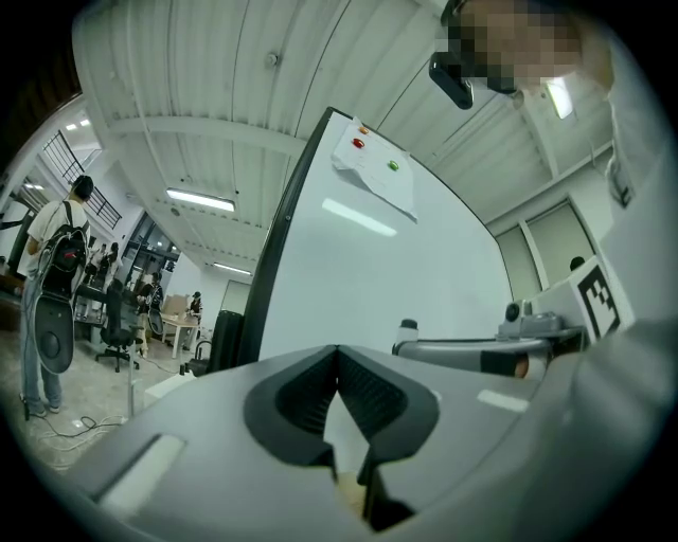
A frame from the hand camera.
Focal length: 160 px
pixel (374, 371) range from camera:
0.068 metres
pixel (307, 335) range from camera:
0.140 metres
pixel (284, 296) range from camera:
0.141 metres
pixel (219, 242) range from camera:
3.331 metres
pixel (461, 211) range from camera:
0.478 metres
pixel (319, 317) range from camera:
0.150 metres
